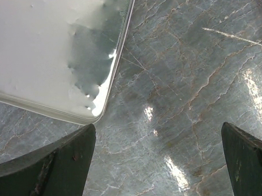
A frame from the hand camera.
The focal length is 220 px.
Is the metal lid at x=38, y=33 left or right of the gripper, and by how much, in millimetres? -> left by 133 millimetres
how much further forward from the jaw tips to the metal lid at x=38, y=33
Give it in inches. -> 5.2 inches
